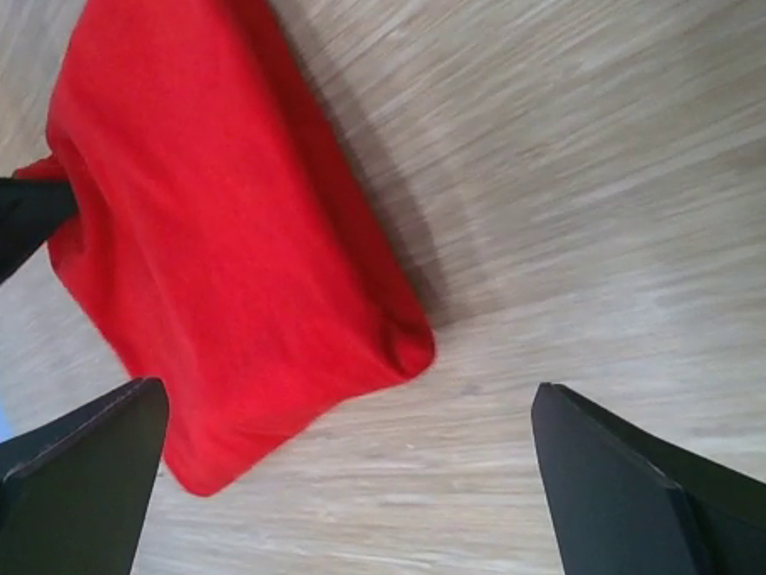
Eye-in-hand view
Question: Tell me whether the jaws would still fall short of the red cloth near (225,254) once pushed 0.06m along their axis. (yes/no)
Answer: yes

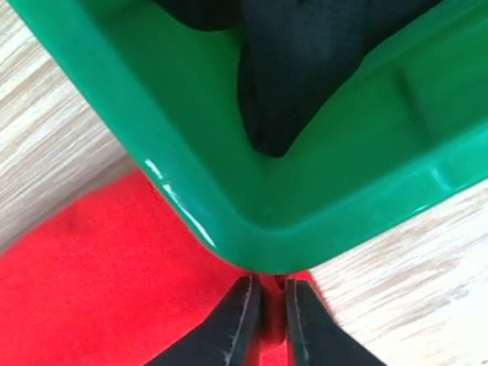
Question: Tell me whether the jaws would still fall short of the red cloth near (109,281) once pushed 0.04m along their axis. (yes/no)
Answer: no

